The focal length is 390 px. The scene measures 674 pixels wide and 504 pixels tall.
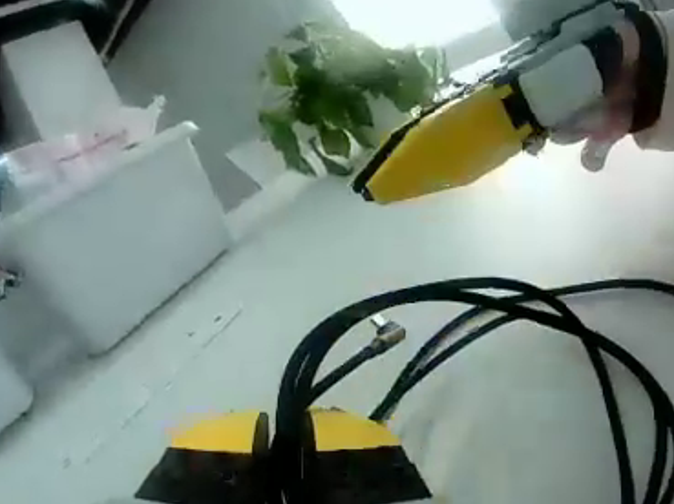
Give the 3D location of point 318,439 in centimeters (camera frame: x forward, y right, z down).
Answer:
(8.9, -0.3, 4.7)

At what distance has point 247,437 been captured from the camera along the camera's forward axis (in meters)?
0.089

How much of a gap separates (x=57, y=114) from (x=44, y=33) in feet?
2.509

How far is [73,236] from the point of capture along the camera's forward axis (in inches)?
17.93

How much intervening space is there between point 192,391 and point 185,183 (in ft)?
1.402

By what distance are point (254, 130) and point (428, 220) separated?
2803mm

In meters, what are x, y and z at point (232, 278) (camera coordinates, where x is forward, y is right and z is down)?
(0.527, -0.145, 0.038)

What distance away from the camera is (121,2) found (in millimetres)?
2532

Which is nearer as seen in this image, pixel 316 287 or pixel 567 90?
pixel 567 90

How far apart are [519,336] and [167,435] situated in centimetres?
25.1

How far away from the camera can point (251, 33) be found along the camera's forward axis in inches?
95.26

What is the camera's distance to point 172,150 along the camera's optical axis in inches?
23.60

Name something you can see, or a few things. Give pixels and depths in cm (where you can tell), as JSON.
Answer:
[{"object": "coiled cable", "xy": [547, 397]}, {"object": "potted plant", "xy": [337, 99], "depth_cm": 69.6}]

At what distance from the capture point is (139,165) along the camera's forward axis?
545mm

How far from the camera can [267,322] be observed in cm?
35.5

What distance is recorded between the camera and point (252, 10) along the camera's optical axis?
2.298 metres

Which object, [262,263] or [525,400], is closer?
[525,400]

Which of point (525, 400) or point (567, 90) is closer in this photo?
point (567, 90)
